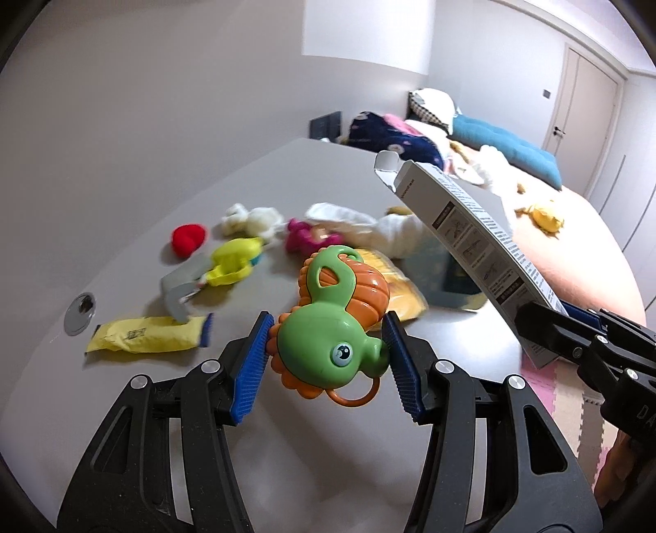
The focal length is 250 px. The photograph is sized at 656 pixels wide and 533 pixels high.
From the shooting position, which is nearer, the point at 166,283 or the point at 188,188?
the point at 166,283

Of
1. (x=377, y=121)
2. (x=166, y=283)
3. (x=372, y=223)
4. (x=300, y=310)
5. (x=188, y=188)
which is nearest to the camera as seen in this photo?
(x=300, y=310)

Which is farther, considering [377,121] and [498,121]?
[498,121]

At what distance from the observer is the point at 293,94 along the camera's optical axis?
48.5 cm

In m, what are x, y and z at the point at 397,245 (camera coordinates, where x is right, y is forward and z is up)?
(0.074, 0.268, 0.017)

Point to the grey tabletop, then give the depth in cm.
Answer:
(328, 172), 44.3 cm

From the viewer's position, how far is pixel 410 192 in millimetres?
143

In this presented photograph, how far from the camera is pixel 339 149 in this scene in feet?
1.767

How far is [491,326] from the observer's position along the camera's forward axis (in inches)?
8.90

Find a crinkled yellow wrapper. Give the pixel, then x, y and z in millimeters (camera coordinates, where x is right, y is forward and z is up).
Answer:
[148,334], at (-156, 171, -63)

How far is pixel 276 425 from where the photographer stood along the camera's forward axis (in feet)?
0.518

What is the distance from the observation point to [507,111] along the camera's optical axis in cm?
198.0

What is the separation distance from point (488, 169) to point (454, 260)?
1073 millimetres

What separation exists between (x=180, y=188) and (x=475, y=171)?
1197mm

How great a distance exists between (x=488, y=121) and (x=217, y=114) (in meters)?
3.061

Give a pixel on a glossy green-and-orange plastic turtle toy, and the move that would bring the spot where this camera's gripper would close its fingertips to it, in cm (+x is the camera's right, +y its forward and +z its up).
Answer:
(332, 328), offset (0.1, -3.9, 1.0)

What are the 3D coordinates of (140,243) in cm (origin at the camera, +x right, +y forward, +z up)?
(-27.0, 28.7, 2.5)

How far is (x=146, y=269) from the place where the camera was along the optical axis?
25.5cm

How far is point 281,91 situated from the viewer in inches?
17.48

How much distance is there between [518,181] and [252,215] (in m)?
1.617
